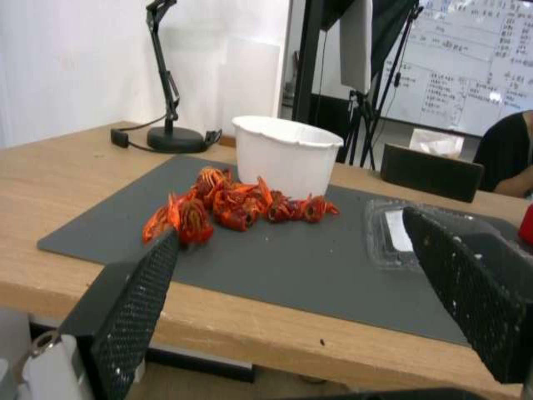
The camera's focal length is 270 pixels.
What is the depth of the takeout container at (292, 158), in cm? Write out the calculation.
Real span: about 18.1 cm
Edges: (236, 142), (331, 170)
Span in pixels = sqrt((331 - 236)^2 + (170 - 142)^2) = 99 px
Distance = focal length * real span / span in pixels = 270 * 18.1 / 99 = 49.4 cm
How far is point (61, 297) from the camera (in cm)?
24.5
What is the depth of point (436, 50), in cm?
230.2
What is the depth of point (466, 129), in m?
2.45
